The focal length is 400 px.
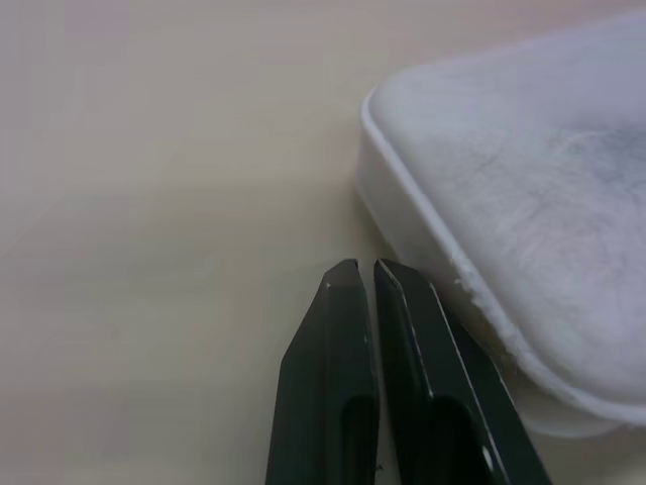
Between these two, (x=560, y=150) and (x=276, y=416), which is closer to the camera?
(x=276, y=416)

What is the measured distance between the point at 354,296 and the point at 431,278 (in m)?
0.019

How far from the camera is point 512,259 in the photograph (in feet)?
0.220

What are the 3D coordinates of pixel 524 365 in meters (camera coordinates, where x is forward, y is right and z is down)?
(0.064, 0.032, 0.020)

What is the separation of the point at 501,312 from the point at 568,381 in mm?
14

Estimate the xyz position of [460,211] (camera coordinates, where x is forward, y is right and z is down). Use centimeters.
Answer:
(7.2, 2.5, -0.6)

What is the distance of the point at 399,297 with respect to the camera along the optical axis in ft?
0.234

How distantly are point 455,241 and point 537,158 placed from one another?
0.091 feet

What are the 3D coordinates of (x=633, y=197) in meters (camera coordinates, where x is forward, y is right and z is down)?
(0.074, 0.059, -0.009)

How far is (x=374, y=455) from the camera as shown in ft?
0.197

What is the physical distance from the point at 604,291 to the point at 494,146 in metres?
0.034

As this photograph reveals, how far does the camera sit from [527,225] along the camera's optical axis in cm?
7.1

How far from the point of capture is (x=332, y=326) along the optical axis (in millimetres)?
65

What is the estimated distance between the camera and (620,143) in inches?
3.26

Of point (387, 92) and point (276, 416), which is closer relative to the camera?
point (276, 416)

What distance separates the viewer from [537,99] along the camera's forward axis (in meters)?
0.091

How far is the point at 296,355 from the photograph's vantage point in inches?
2.55

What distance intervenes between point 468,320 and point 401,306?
1.3 cm

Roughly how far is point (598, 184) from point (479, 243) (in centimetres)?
3.0

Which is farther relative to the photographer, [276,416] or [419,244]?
[419,244]

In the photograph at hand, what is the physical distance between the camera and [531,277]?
2.58 inches
